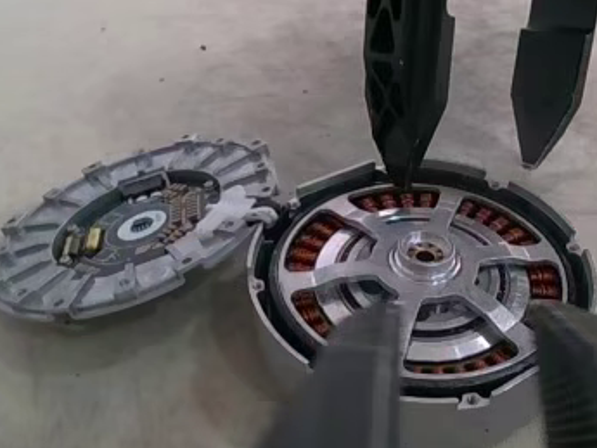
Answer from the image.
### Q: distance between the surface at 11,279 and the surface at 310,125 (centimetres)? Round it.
It comes to 12cm.

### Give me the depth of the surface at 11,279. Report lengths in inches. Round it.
I'd say 8in.

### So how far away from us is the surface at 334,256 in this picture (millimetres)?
Maybe 186mm.

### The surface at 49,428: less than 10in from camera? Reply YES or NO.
YES

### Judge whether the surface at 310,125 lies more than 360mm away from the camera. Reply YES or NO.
NO

